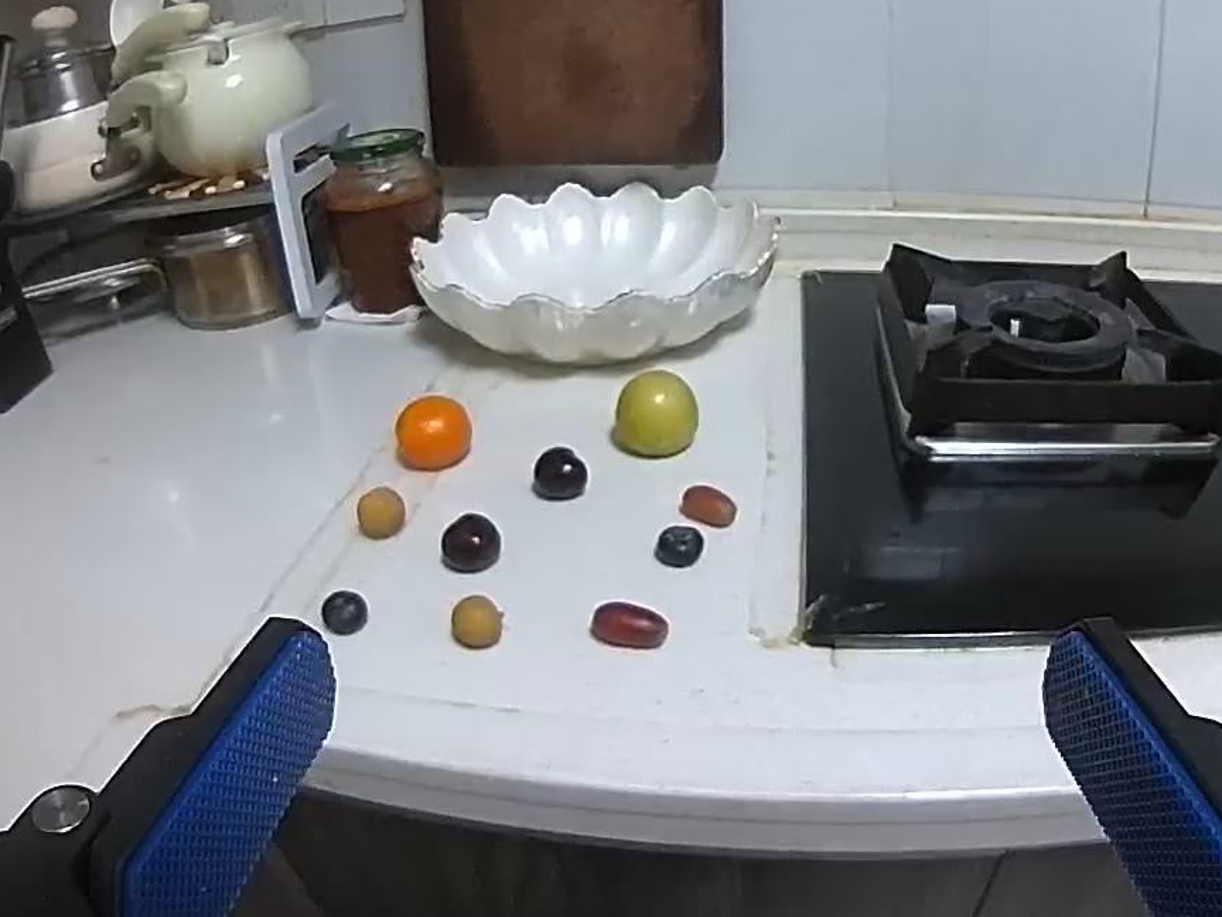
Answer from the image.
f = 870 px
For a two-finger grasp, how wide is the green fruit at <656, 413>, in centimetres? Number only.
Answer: 4.8
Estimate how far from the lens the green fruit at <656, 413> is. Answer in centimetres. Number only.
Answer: 48.2
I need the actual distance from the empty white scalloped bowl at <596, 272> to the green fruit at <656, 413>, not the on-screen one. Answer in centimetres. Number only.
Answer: 29.0
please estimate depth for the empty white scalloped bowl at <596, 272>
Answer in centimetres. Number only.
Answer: 74.4
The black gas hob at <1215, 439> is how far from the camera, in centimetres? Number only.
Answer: 45.5
